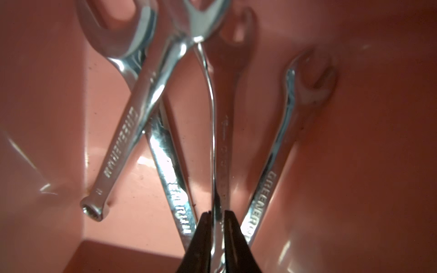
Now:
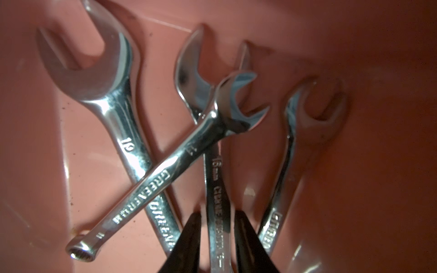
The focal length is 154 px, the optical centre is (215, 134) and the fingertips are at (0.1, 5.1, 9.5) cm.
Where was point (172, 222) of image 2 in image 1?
[179, 179]
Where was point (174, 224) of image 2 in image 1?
[181, 182]
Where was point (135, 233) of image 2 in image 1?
[144, 193]
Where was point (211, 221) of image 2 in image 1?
[216, 181]
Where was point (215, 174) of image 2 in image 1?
[222, 135]
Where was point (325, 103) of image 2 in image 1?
[317, 76]
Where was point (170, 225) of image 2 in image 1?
[178, 182]
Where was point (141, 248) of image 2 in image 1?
[149, 209]
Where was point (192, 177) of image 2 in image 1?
[201, 140]
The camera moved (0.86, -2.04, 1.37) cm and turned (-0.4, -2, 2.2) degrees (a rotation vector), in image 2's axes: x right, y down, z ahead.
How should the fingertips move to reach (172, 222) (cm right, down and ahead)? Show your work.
Match in image 1: (179, 179)
Lens distortion: small
Corrected for the turn = (179, 179) rotated by (0.4, 2, -2.2) degrees = (186, 179)
Shift in y = 179 - 222 = -43 px
Pixels from centre = 179 - 134 = 45 px
Depth = (focal length · move down - pixels from centre · move ahead) / shift = (154 · (-2.04) - 45 · 1.37) / (-43) = (-314.16 - 61.65) / (-43) = -375.81 / (-43) = 8.7 cm
Right of the camera ≈ -2.5 cm
Down from the camera ≈ 4.7 cm
Offset = (right, down, depth) - fingertips = (-2.5, 4.7, 8.7) - (0.1, 5.1, 9.5) = (-2.6, -0.4, -0.8) cm
Between the fingers? maybe
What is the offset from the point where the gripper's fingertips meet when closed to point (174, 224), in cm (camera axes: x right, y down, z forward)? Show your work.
Match in image 1: (181, 182)
Lens distortion: small
Corrected for the turn = (181, 182) rotated by (0.4, 2, -2.2) degrees = (188, 182)
Shift in y = 182 - 224 = -42 px
Pixels from centre = 182 - 134 = 48 px
Depth = (focal length · move down - pixels from centre · move ahead) / shift = (154 · (-2.04) - 48 · 1.37) / (-42) = (-314.16 - 65.76) / (-42) = -379.92 / (-42) = 9.0 cm
Right of the camera ≈ -2.4 cm
Down from the camera ≈ 5.0 cm
Offset = (right, down, depth) - fingertips = (-2.4, 5.0, 9.0) - (0.1, 5.1, 9.5) = (-2.5, -0.1, -0.5) cm
Between the fingers? maybe
